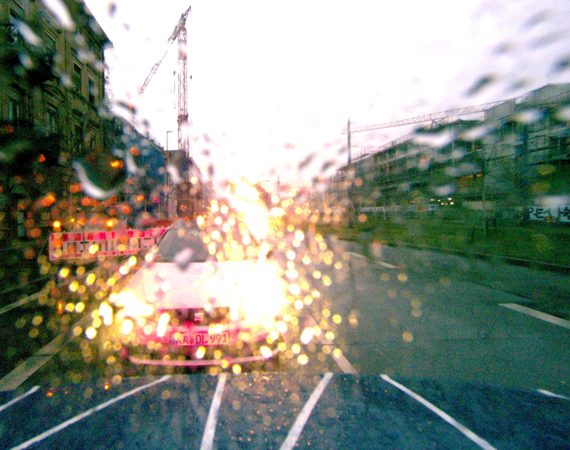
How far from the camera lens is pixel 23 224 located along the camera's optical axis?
13114 mm

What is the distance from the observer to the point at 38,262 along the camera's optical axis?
898 centimetres

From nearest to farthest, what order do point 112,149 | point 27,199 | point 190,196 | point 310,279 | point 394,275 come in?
point 310,279
point 394,275
point 27,199
point 112,149
point 190,196

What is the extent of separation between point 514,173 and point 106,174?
62.1 m

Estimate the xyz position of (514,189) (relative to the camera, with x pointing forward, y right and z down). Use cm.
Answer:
(5876, 3587, -585)

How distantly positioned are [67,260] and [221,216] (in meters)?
10.4

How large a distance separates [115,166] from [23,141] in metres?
13.6

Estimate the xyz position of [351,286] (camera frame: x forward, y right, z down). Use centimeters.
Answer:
(708, 131, 130)

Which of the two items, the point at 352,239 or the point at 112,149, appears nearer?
the point at 352,239

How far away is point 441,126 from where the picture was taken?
74.5 metres

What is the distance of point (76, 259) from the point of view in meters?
9.32

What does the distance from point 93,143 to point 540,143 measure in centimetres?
6118

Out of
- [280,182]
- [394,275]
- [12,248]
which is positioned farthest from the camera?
[280,182]

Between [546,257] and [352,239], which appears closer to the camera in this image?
[546,257]

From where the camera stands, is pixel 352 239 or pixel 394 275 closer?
pixel 394 275

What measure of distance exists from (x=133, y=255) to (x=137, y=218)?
1632 cm

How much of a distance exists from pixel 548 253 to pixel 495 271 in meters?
5.51

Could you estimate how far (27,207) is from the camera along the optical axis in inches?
524

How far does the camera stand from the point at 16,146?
34.9 ft

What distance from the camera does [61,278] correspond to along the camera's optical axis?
904cm

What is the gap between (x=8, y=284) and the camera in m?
6.58

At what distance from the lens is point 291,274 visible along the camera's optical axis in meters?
8.37

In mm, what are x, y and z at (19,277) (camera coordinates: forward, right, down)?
(7758, -7681, 1537)
